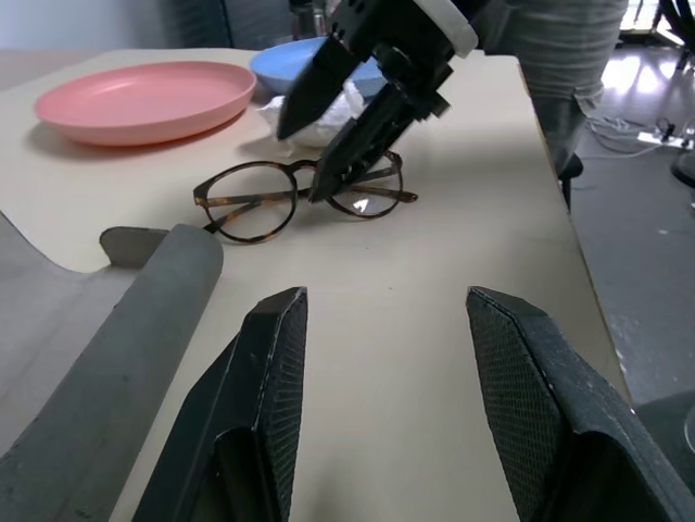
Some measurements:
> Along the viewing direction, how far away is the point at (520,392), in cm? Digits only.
7.1
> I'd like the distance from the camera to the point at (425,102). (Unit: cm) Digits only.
20.2
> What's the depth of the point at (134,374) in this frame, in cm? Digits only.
13.9
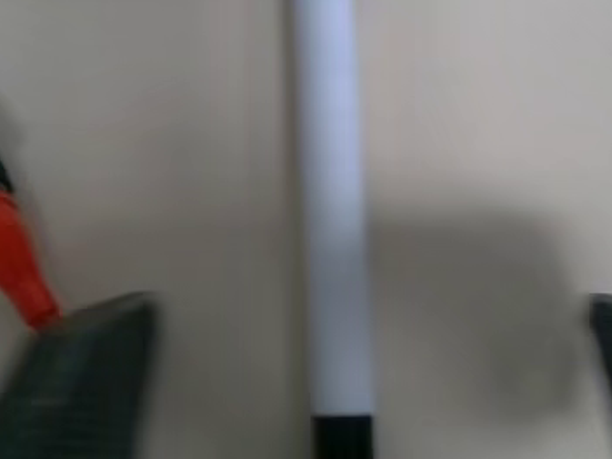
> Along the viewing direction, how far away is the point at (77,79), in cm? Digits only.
10.6
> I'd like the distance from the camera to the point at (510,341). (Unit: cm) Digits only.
10.2
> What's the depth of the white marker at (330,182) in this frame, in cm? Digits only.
10.2
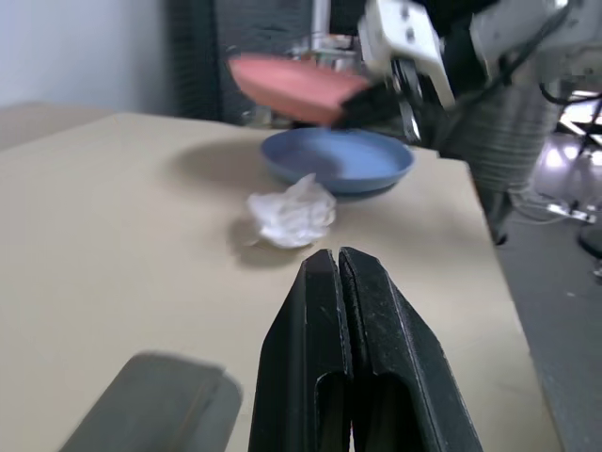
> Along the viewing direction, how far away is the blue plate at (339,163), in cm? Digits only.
47.2
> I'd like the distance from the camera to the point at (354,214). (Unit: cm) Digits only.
36.4
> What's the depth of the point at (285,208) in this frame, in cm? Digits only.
30.2
